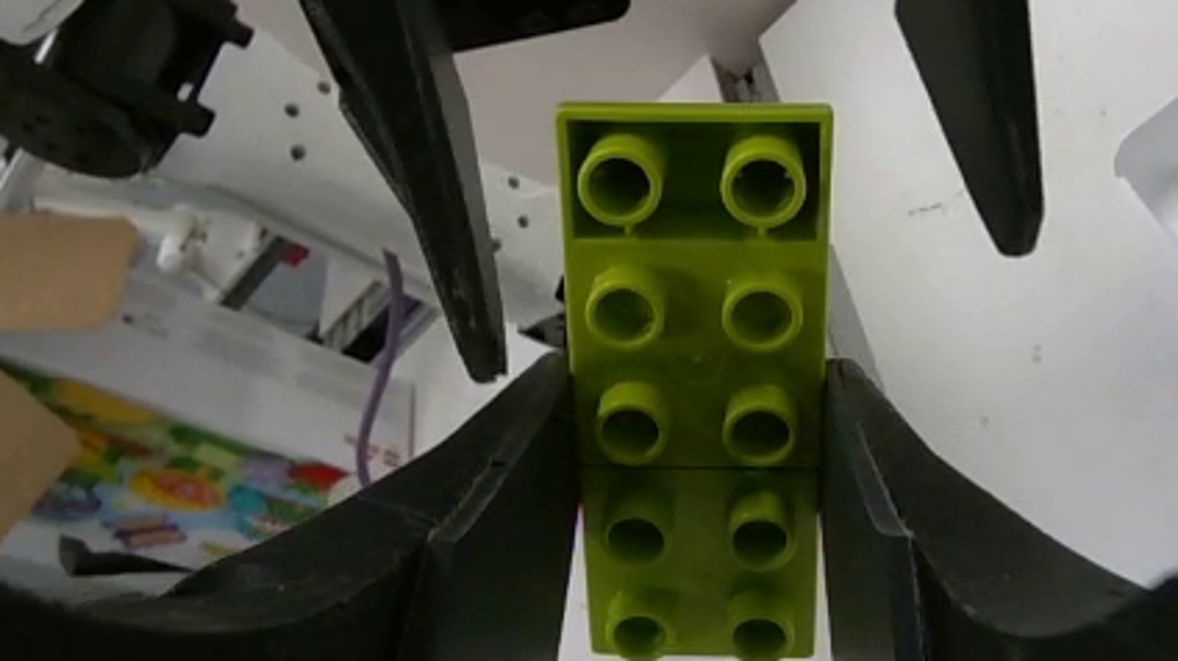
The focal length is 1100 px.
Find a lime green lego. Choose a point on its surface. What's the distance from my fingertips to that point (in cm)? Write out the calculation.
Where the fingertips would meet: at (701, 376), depth ≈ 14.9 cm
Lime green lego: at (693, 326), depth ≈ 12.9 cm
Forward = object depth - fingertip depth = 12.9 - 14.9 = -2.0 cm
Right of the fingertips ≈ 0.0 cm
Down from the fingertips ≈ -0.9 cm
Total distance = sqrt(forward^2 + right^2 + down^2) = sqrt((-2.0)^2 + 0.0^2 + (-0.9)^2) = 2.2 cm
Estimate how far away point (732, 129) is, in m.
0.123
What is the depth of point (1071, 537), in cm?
45.9
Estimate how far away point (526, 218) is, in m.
0.544
